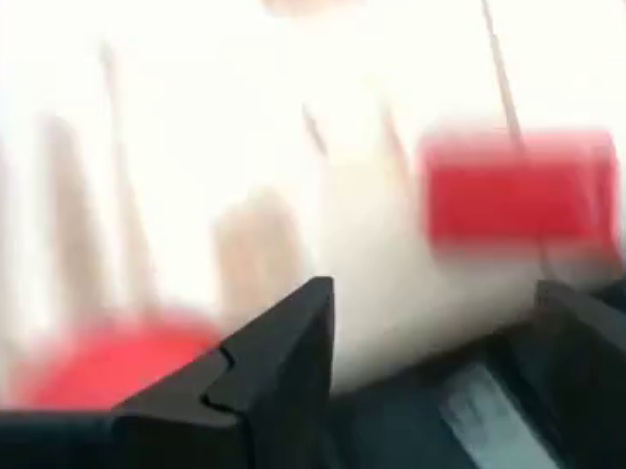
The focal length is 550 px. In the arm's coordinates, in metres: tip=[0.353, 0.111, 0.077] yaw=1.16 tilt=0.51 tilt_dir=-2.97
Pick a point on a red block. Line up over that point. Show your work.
Red block: pixel (522, 190)
Spot straight below the gripper: (490, 274)
Error right in the picture ≈ 0.012 m
Error up in the picture ≈ 0.029 m
Picture right, in the arm's axes = (cos(yaw), sin(yaw)) = (cos(1.16), sin(1.16)) = (0.399, 0.917)
Picture up, in the arm's axes = (-sin(yaw), cos(yaw)) = (-0.917, 0.399)
Move = error right * picture right + error up * picture up = 0.012 * (0.399, 0.917) + 0.029 * (-0.917, 0.399) = (-0.022, 0.023) m
Goal = tip + move = (0.353, 0.111) + (-0.022, 0.023) = (0.331, 0.134) m
Distance to move = sqrt((-0.022)^2 + 0.023^2) = 0.032 m
Already lined up (within 0.02 m)? 0.032 >= 0.02, so no
